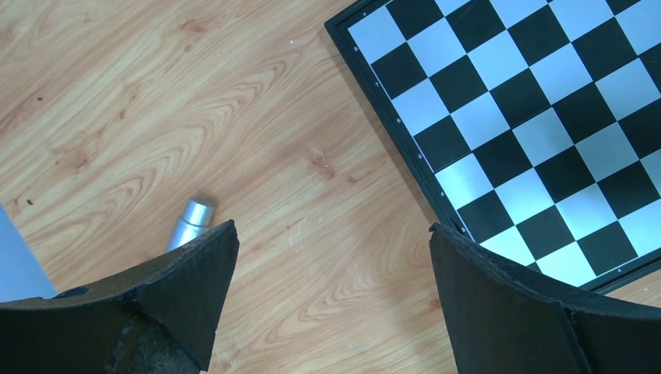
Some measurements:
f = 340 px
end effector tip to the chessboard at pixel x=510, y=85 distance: 8.4 inches.
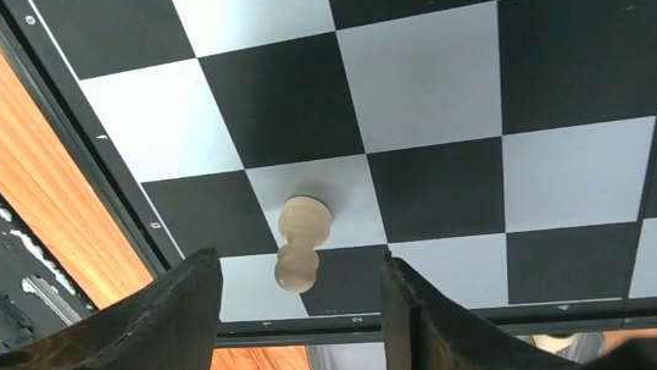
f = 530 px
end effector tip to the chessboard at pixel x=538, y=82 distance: 3.1 inches.
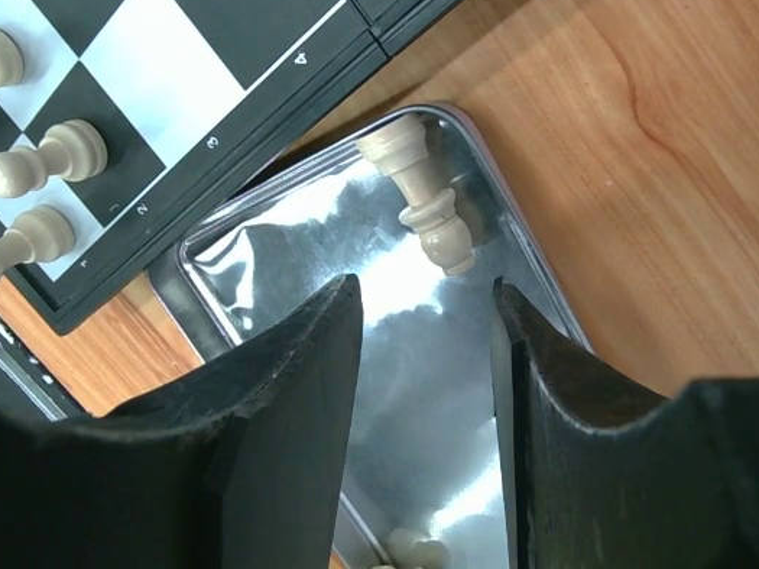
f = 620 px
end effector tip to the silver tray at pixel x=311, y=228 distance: 1.9 inches.
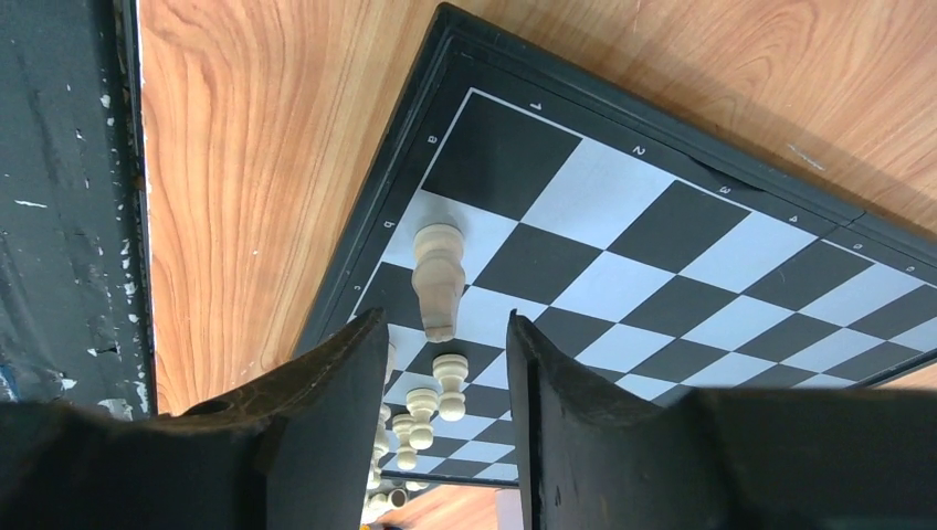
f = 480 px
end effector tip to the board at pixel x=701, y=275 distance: 4.1 inches.
